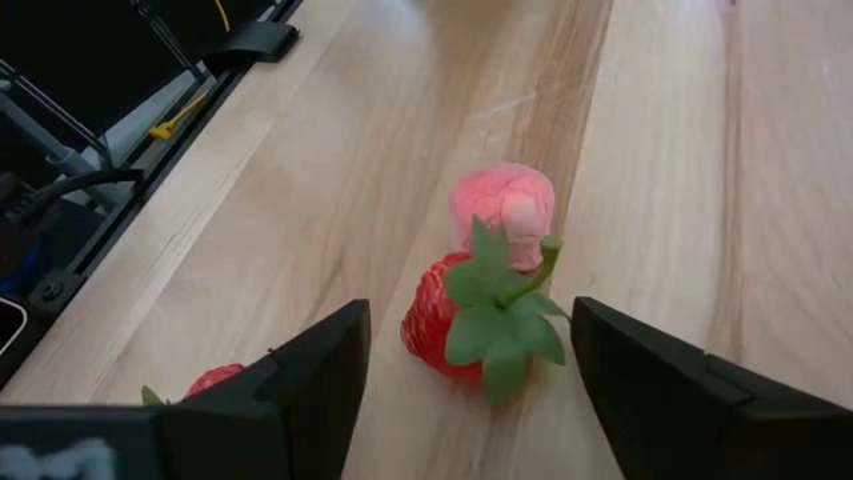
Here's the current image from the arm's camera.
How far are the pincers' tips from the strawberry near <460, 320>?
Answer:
0.016 meters
